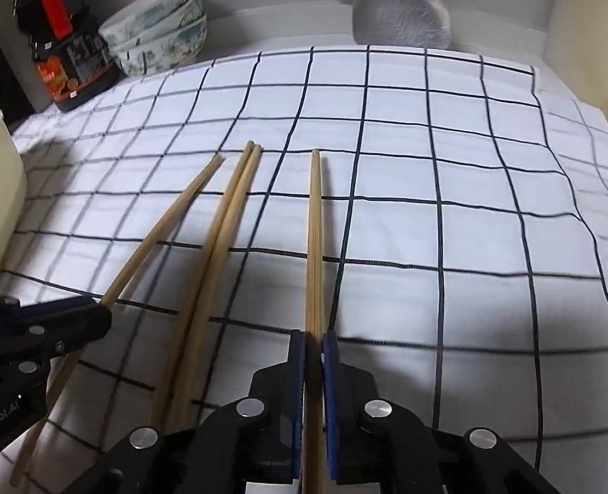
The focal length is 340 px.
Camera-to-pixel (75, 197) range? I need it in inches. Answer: approx. 8.7 inches
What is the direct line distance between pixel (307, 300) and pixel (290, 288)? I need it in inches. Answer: approx. 0.8 inches
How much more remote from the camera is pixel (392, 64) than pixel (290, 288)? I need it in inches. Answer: approx. 3.3 inches
